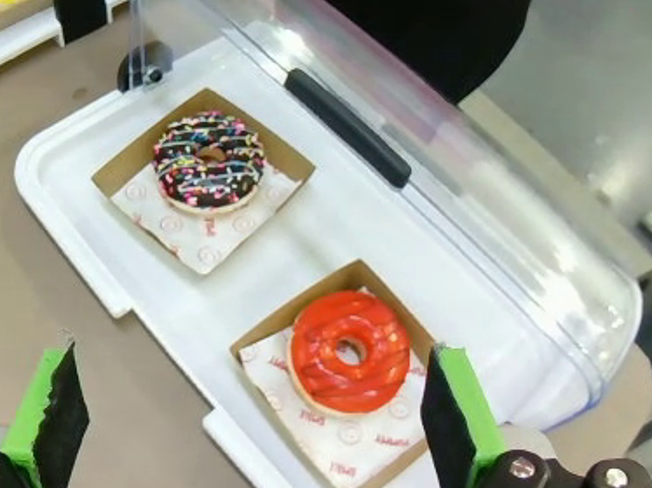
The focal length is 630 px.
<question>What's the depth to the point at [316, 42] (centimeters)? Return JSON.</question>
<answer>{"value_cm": 39.3}</answer>
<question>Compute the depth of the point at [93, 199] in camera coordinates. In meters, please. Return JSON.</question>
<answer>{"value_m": 0.502}</answer>
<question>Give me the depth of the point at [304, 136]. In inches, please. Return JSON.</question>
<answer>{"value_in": 22.8}</answer>
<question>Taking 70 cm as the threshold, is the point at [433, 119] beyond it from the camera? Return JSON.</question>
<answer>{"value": false}</answer>
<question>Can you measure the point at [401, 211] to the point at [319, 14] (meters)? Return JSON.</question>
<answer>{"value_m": 0.206}</answer>
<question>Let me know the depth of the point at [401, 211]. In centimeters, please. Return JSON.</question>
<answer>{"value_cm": 56.2}</answer>
